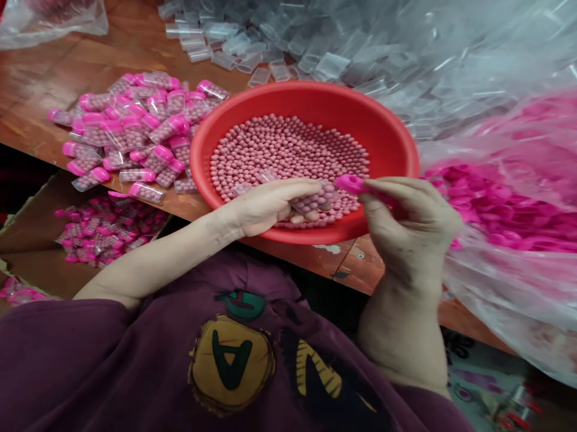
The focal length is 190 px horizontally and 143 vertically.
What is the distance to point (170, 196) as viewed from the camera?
0.323 metres

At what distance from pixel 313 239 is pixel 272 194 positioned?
117 mm

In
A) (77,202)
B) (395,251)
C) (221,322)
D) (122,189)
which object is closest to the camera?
(221,322)

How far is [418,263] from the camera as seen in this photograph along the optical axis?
0.242 metres

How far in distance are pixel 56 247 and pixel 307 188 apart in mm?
879

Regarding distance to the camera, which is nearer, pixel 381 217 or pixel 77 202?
pixel 381 217

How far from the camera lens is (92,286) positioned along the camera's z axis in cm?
18.2

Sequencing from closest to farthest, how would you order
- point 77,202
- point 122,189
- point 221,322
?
point 221,322, point 122,189, point 77,202

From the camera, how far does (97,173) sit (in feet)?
0.884

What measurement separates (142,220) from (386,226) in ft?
2.369

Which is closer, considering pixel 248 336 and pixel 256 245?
pixel 248 336

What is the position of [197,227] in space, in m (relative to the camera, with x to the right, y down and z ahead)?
(-0.101, 0.018, 0.199)

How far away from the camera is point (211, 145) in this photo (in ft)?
0.954

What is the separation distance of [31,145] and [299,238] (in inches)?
22.83

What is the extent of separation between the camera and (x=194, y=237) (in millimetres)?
200

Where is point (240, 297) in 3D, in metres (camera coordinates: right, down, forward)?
(-0.065, 0.151, 0.260)

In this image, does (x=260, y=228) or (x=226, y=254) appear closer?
(x=260, y=228)

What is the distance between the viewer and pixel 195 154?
24.6 centimetres

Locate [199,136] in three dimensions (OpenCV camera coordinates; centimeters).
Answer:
(-12.7, -15.6, 25.1)

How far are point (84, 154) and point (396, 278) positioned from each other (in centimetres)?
56.3

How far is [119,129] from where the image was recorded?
0.852 ft

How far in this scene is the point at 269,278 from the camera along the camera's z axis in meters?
0.368

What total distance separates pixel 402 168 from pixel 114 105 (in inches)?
20.28
